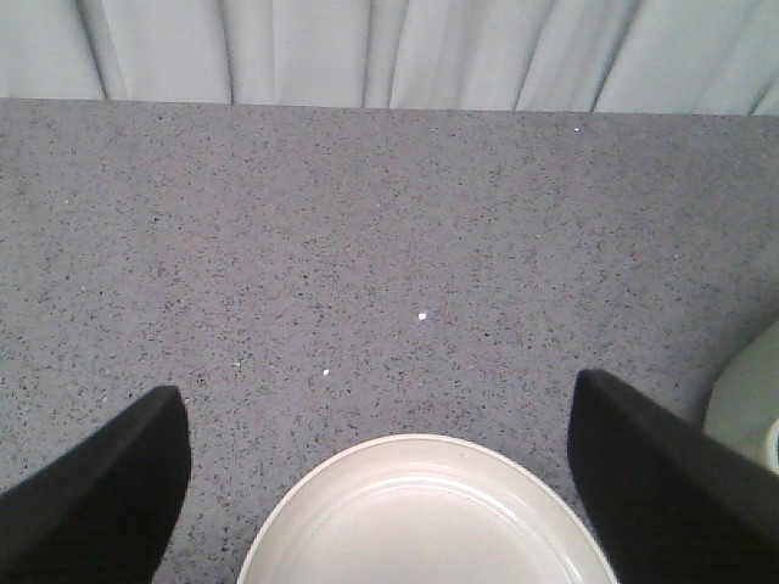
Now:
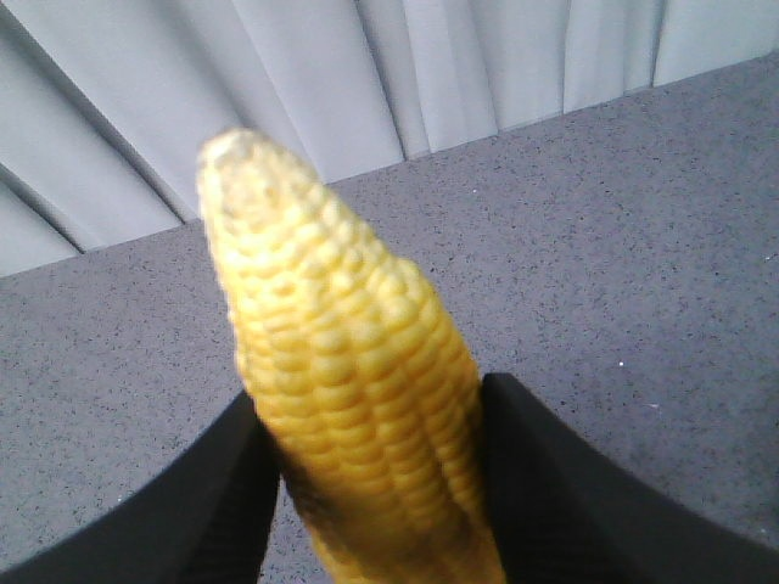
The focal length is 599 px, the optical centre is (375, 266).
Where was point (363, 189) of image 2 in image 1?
[316, 119]
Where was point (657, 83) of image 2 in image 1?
[597, 110]
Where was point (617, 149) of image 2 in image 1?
[559, 147]
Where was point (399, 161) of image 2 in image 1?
[357, 106]
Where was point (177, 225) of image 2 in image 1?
[100, 99]
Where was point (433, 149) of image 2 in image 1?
[393, 105]
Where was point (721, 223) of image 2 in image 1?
[640, 222]
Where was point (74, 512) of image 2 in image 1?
out of view
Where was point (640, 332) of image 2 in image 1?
[565, 290]
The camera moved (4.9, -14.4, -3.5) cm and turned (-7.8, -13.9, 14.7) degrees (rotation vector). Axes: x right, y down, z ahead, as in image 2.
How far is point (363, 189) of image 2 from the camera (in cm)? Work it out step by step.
In image 1: (316, 119)
Lens distortion: small
Without the rotation = (316, 119) rotated by (7.8, 13.9, -14.7) degrees = (413, 32)
Shift in y = 32 - 189 = -157 px
Pixels from centre = 32 - 266 = -234 px
Depth = (focal length * move down - pixels from centre * move ahead) / shift = (599 * (-14.4) - (-234) * (-3.5)) / (-157) = (-8625.6 - 819) / (-157) = -9444.6 / (-157) = 60.2 cm
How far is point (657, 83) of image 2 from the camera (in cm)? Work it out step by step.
In image 1: (597, 110)
Lens distortion: small
Without the rotation = (597, 110) rotated by (7.8, 13.9, -14.7) degrees = (730, -90)
Shift in y = -90 - 83 = -173 px
Pixels from centre = -90 - 266 = -356 px
Depth = (focal length * move down - pixels from centre * move ahead) / shift = (599 * (-14.4) - (-356) * (-3.5)) / (-173) = (-8625.6 - 1246) / (-173) = -9871.6 / (-173) = 57.1 cm
